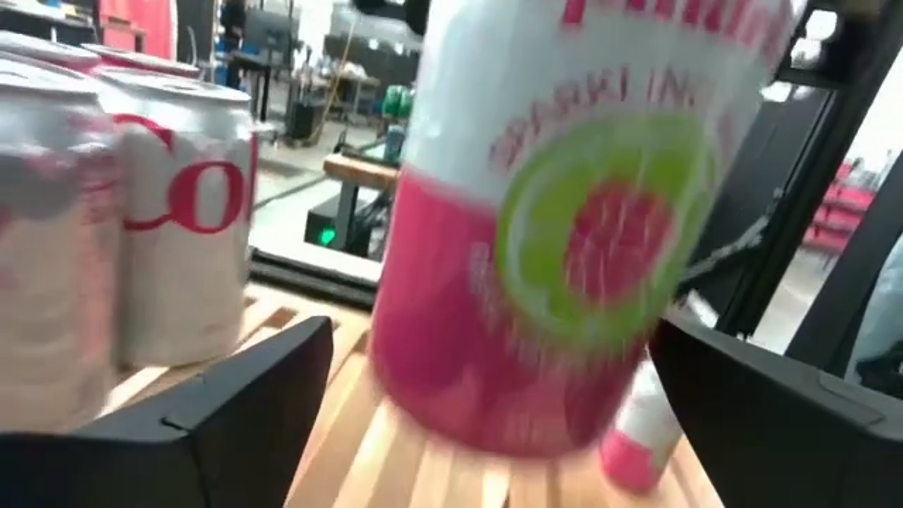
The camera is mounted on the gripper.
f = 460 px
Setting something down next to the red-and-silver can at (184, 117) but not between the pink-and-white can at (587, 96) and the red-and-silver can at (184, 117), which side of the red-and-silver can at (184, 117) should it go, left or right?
left
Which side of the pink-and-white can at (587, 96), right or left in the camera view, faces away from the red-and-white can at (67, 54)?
right
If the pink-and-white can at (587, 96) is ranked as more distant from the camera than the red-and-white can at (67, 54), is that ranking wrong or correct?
wrong
